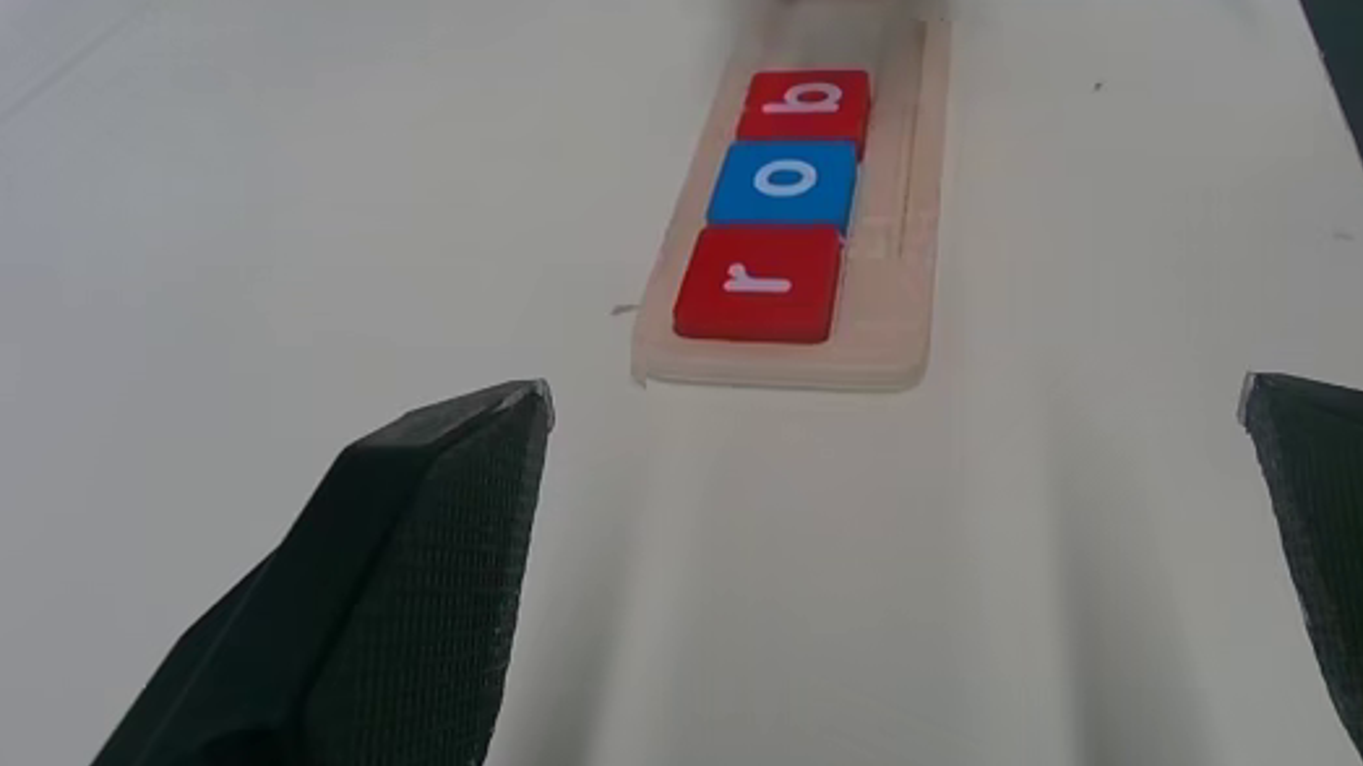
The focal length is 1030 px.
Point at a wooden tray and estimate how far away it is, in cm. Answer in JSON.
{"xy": [850, 24], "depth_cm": 29.6}
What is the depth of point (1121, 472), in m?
0.178
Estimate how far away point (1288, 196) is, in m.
0.228
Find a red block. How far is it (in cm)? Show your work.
Location: (757, 285)
Endpoints: (684, 285), (835, 285)
Size in pixels = 835 - 684 = 151 px
Actual size ≈ 3.1 cm
Distance from the camera = focal length × actual size / size in pixels = 1030 × 3.1 / 151 = 21.1 cm
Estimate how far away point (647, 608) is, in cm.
16.7
